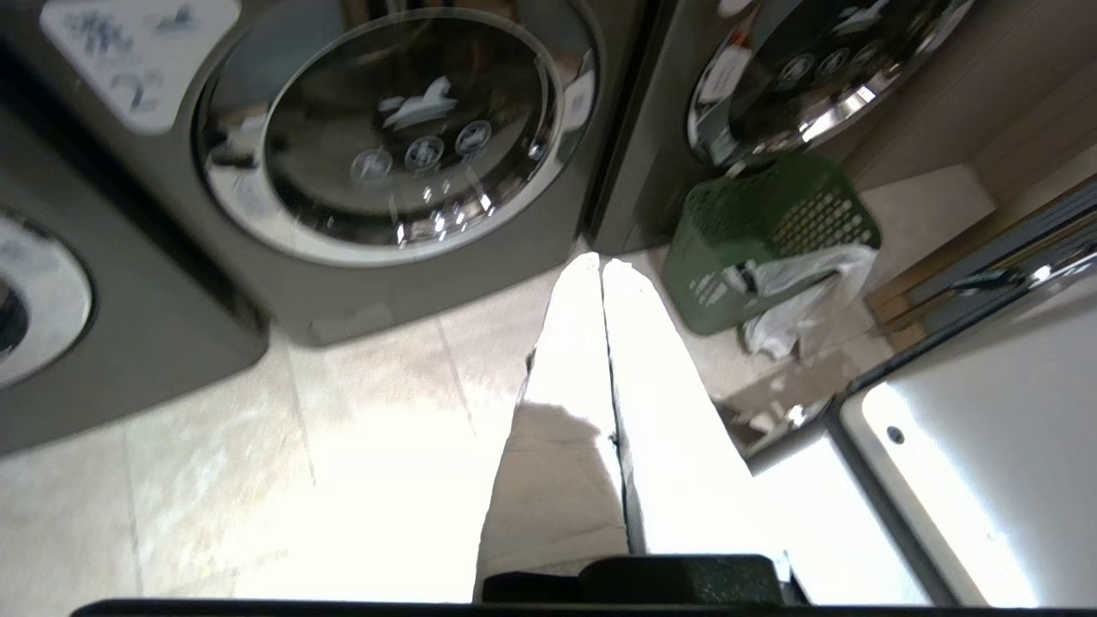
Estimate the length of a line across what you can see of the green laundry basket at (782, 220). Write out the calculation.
True span ≈ 45.8 cm
Edges: (664, 284), (850, 185)
Span in pixels = √((850 − 664)² + (284 − 185)²) = 211 px
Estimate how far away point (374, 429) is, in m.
1.230
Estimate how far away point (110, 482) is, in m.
1.137
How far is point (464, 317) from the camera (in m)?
1.331
